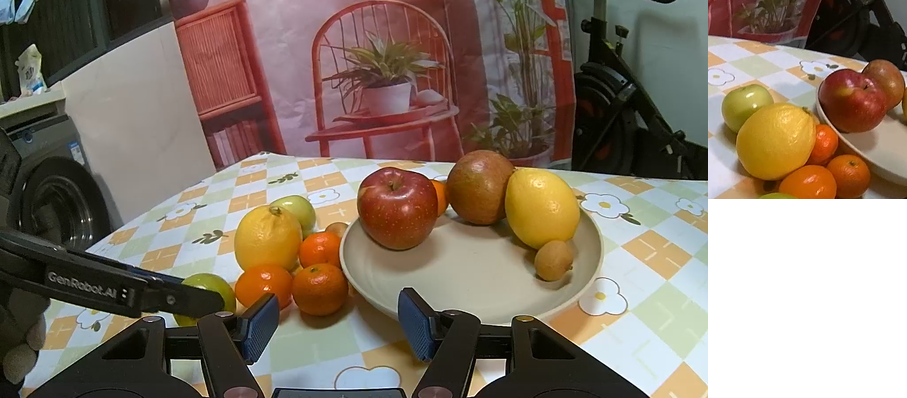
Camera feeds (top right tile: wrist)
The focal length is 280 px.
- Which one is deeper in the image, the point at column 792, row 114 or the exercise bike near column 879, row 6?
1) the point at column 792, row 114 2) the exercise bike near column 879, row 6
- 2)
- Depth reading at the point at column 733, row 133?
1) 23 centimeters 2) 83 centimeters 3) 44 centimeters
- 1)
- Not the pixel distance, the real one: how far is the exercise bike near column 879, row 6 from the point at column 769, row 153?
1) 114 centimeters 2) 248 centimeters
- 1)
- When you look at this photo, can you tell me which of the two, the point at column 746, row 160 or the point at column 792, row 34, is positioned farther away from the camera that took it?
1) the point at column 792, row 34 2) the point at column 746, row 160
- 1)
